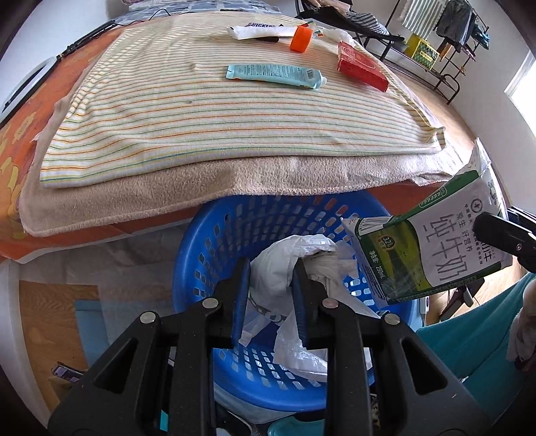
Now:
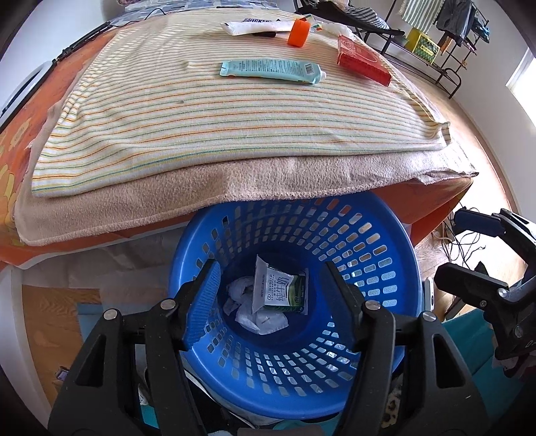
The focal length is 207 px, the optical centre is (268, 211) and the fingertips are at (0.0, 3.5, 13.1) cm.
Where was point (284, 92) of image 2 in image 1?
[287, 96]
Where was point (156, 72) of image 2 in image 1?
[164, 72]
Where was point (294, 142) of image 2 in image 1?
[296, 142]
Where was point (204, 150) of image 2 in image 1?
[212, 147]
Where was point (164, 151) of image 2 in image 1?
[174, 147]
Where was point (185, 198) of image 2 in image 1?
[194, 192]
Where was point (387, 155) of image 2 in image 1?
[382, 157]
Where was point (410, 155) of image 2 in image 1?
[405, 157]
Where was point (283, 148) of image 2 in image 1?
[286, 148]
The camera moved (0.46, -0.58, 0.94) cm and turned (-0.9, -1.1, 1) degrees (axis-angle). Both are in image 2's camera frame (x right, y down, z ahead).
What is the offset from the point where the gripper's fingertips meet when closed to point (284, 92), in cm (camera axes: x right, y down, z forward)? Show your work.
Match in image 1: (287, 96)
Lens distortion: too large to triangulate
Depth by eye ≈ 16.8 cm
Right of the camera ≈ 1.5 cm
Down from the camera ≈ -11.0 cm
Offset = (right, down, depth) − fingertips = (1.5, -11.0, 16.8) − (0.0, 3.5, 13.1) = (1.5, -14.5, 3.7) cm
Would closing now pinch that exact spot? no
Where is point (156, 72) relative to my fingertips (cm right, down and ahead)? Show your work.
Match in image 1: (164, 72)
Lens distortion: too large to triangulate
Depth by eye ≈ 15.5 cm
Right of the camera ≈ -11.6 cm
Down from the camera ≈ -14.4 cm
Offset = (right, down, depth) − fingertips = (-11.6, -14.4, 15.5) − (0.0, 3.5, 13.1) = (-11.6, -17.9, 2.4) cm
Would closing now pinch that exact spot? no
